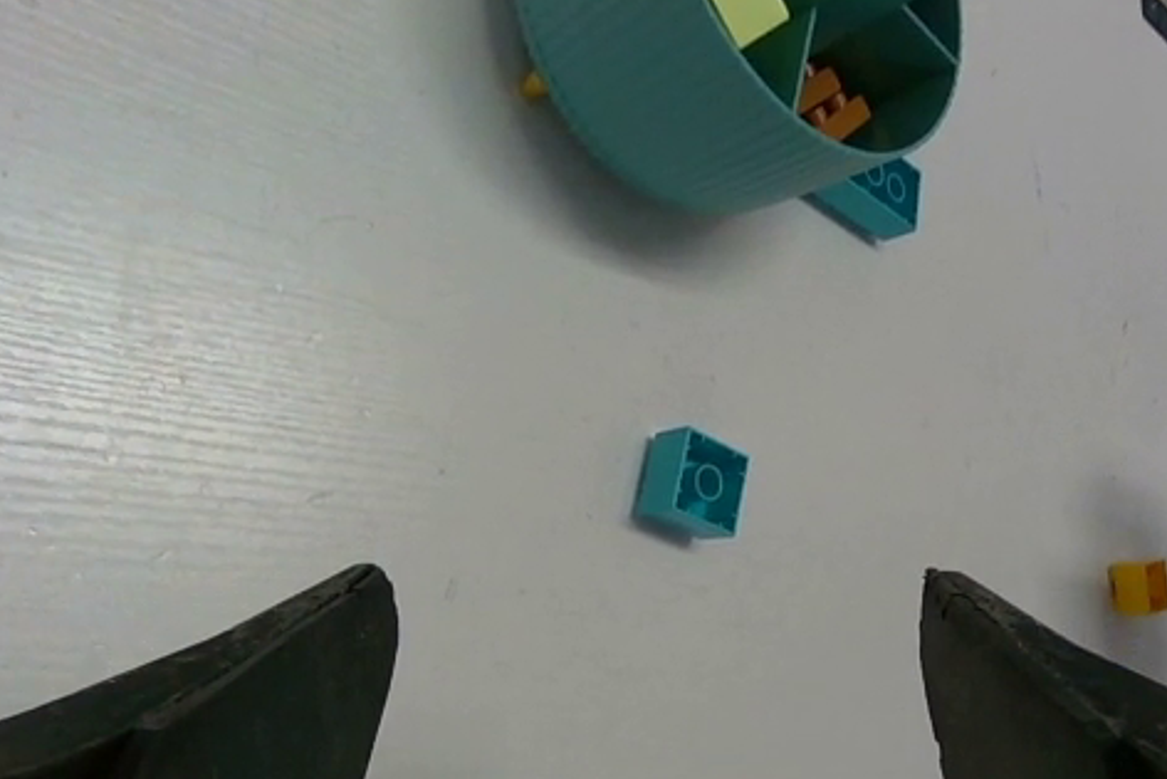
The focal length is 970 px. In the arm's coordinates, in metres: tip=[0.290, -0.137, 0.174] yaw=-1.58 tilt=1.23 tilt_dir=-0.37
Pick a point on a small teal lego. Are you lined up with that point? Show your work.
Small teal lego: at (693, 473)
Where the gripper would land, going straight down: (266, 626)
Gap right in the picture ≈ 0.135 m
Gap up in the picture ≈ 0.057 m
Picture right, in the arm's axes = (cos(yaw), sin(yaw)) = (cos(-1.58), sin(-1.58)) = (-0.009, -1.000)
Picture up, in the arm's axes = (-sin(yaw), cos(yaw)) = (1.000, -0.009)
Move = gap right · picture right + gap up · picture up = 0.135 · (-0.009, -1.000) + 0.057 · (1.000, -0.009) = (0.056, -0.136) m
Target = tip + move = (0.290, -0.137) + (0.056, -0.136) = (0.346, -0.273) m
Distance to move = √(0.056² + (-0.136)²) = 0.147 m
Lined up (within 0.02 m)? 0.147 ≥ 0.02, so no
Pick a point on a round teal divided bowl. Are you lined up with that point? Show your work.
Round teal divided bowl: at (644, 70)
Where the gripper would land, going straight down: (266, 626)
Gap right in the picture ≈ 0.070 m
Gap up in the picture ≈ 0.164 m
Picture right, in the arm's axes = (cos(yaw), sin(yaw)) = (cos(-1.58), sin(-1.58)) = (-0.009, -1.000)
Picture up, in the arm's axes = (-sin(yaw), cos(yaw)) = (1.000, -0.009)
Move = gap right · picture right + gap up · picture up = 0.070 · (-0.009, -1.000) + 0.164 · (1.000, -0.009) = (0.163, -0.071) m
Target = tip + move = (0.290, -0.137) + (0.163, -0.071) = (0.453, -0.208) m
Distance to move = √(0.163² + (-0.071)²) = 0.178 m
Lined up (within 0.02 m)? 0.178 ≥ 0.02, so no
